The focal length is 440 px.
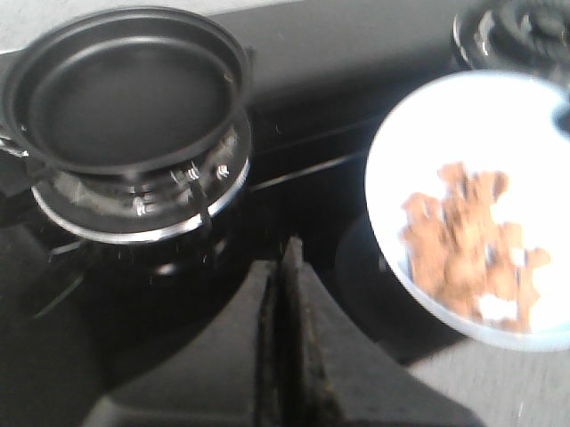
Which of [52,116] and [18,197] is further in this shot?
[18,197]

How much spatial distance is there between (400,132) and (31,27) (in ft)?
1.336

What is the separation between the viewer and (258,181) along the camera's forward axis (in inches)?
14.17

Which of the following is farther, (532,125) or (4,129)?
(532,125)

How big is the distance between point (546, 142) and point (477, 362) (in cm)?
15.9

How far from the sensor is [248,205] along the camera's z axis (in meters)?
0.346

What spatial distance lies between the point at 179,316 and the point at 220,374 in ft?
0.806

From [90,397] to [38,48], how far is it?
241mm

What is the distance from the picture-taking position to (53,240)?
1.058 feet

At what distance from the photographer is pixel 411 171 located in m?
0.308

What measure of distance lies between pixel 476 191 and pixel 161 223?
22.5 centimetres

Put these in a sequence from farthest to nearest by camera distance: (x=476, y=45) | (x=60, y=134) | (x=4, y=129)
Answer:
(x=476, y=45) → (x=60, y=134) → (x=4, y=129)

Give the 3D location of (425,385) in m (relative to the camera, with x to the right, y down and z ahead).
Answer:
(0.021, 0.028, 0.065)

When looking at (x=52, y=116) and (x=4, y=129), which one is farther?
(x=52, y=116)

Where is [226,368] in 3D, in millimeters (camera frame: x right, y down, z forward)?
(-9, 26, 65)

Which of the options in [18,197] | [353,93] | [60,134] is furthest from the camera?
[353,93]

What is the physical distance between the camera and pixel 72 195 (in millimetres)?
329

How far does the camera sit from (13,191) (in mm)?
325

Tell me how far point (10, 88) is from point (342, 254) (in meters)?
0.256

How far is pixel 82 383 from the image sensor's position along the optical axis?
269 millimetres

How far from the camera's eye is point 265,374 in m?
0.080

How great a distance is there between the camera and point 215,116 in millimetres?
300

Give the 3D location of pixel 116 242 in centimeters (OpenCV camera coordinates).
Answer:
(-12.3, 3.5, 31.7)
